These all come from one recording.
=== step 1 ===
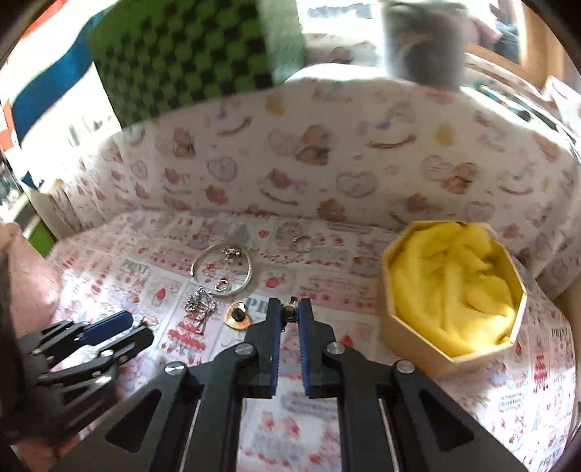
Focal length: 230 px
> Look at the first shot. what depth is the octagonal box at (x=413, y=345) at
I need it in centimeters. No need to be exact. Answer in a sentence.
The camera sees the octagonal box at (x=413, y=345) at a depth of 11 cm.
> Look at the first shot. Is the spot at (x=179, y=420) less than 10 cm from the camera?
yep
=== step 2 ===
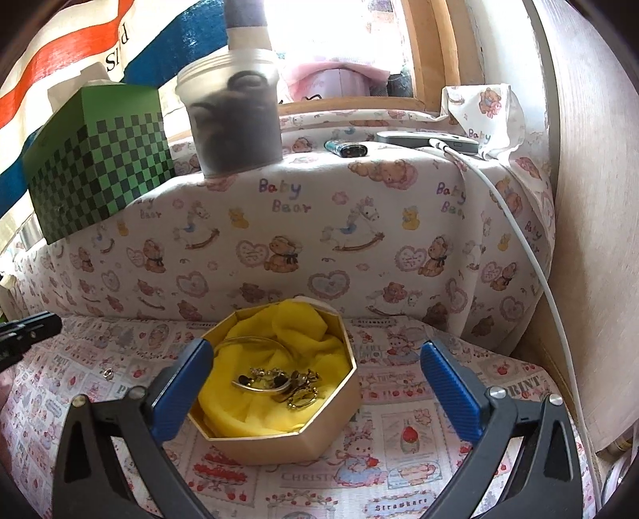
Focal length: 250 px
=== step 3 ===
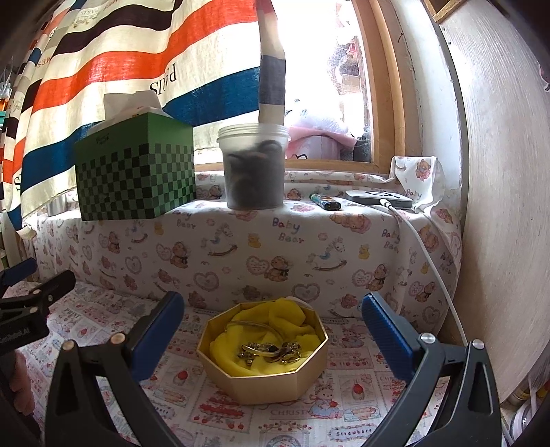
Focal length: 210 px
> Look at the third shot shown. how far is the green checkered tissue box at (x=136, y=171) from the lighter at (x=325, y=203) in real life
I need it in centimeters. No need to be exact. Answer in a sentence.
The actual distance between the lighter at (x=325, y=203) and the green checkered tissue box at (x=136, y=171) is close to 24 cm.
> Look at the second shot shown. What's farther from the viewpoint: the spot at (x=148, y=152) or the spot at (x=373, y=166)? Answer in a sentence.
Comparing the spot at (x=148, y=152) with the spot at (x=373, y=166), the object at greater depth is the spot at (x=148, y=152).
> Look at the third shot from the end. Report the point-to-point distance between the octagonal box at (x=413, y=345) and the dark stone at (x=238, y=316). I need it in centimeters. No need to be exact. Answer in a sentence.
The segment joining the octagonal box at (x=413, y=345) and the dark stone at (x=238, y=316) has a length of 13 cm.
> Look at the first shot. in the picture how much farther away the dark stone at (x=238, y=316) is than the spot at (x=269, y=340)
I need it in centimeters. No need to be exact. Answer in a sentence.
The distance from the camera to the dark stone at (x=238, y=316) exceeds that to the spot at (x=269, y=340) by 9 cm.
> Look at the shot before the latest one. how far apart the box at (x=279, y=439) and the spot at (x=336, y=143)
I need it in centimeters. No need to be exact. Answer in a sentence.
The box at (x=279, y=439) and the spot at (x=336, y=143) are 22 cm apart.
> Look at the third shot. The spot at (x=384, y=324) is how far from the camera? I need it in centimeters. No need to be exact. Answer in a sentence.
The range from the camera to the spot at (x=384, y=324) is 8 cm.
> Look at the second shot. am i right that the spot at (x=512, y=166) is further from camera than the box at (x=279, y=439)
yep
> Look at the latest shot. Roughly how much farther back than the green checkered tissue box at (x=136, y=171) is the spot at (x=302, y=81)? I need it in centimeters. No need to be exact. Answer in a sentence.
From the viewpoint, the spot at (x=302, y=81) is farther than the green checkered tissue box at (x=136, y=171) by approximately 16 cm.
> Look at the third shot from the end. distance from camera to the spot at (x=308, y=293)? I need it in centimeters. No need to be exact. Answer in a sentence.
The spot at (x=308, y=293) appears at a camera distance of 18 cm.
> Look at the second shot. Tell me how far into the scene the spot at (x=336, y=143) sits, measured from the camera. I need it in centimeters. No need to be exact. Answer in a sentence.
The camera depth at the spot at (x=336, y=143) is 19 cm.
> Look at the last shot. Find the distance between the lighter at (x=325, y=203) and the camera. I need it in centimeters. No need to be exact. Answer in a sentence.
The distance between the lens and the lighter at (x=325, y=203) is 25 cm.
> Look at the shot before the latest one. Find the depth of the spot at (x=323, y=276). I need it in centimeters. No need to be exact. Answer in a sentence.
From where the picture was taken, the spot at (x=323, y=276) is about 21 cm away.
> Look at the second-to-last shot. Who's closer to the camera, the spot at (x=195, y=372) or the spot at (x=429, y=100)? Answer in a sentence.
For the spot at (x=195, y=372) versus the spot at (x=429, y=100), closer to the camera is the spot at (x=195, y=372).
